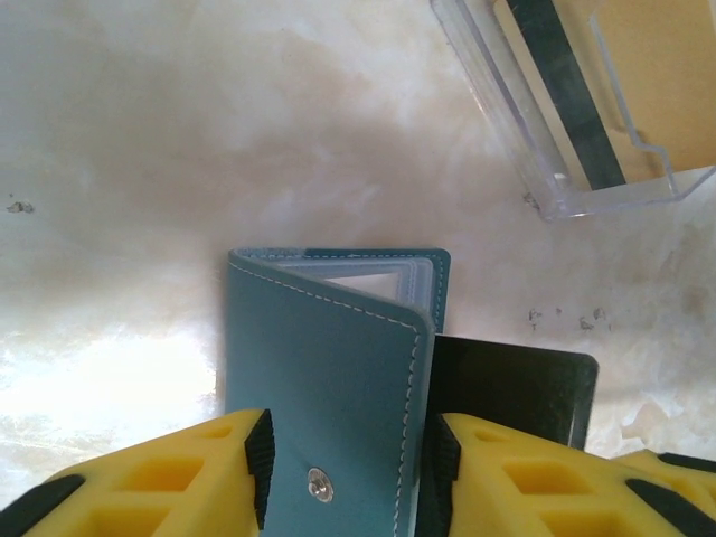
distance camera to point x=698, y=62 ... 0.13 metres
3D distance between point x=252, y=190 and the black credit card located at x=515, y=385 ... 0.09 metres
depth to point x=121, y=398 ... 0.13 metres
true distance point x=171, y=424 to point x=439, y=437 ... 0.10 metres
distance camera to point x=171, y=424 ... 0.14 metres
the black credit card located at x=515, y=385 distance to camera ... 0.09 metres
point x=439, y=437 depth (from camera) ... 0.09 metres
